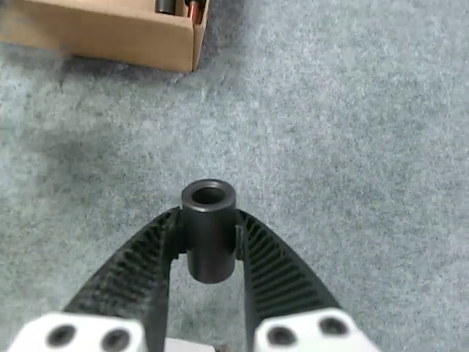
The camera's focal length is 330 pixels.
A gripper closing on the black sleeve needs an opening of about 18 millimetres.
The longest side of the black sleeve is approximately 42 millimetres.
